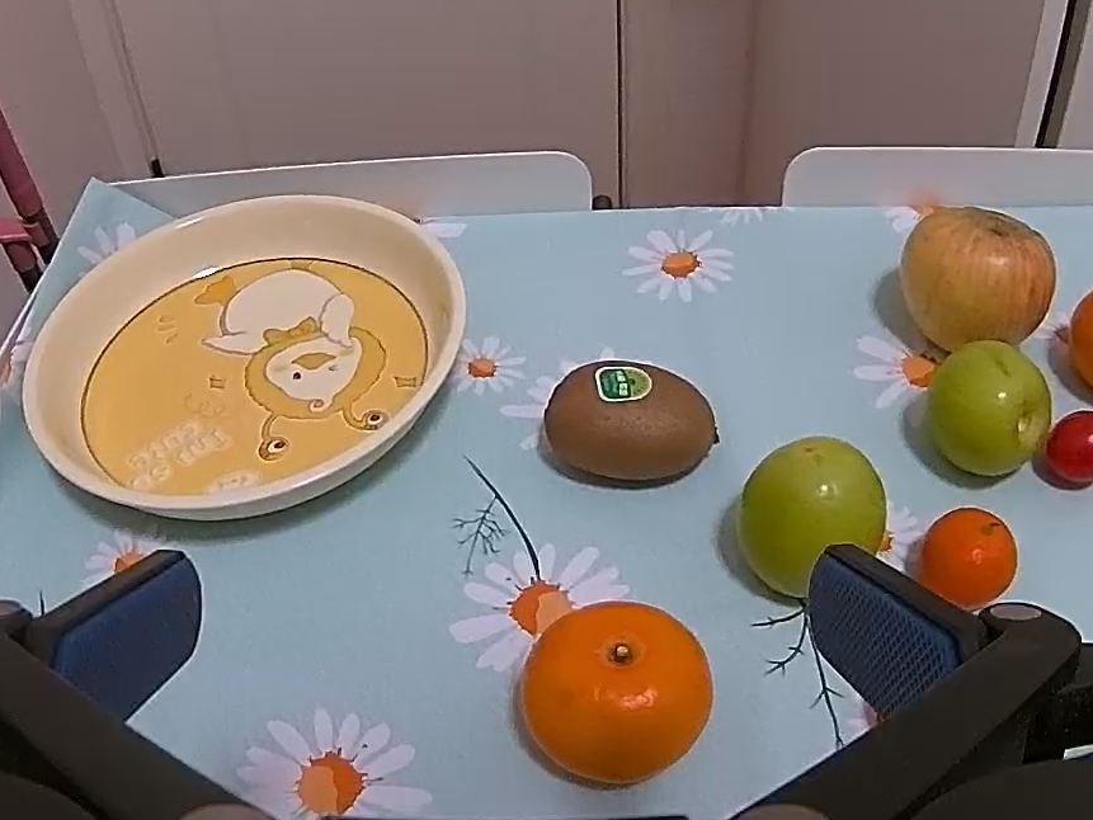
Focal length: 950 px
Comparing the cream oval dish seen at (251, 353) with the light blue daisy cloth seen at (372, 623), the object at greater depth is the cream oval dish.
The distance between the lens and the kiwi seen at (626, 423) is 347 millimeters.
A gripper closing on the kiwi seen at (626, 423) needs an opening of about 45 millimeters.
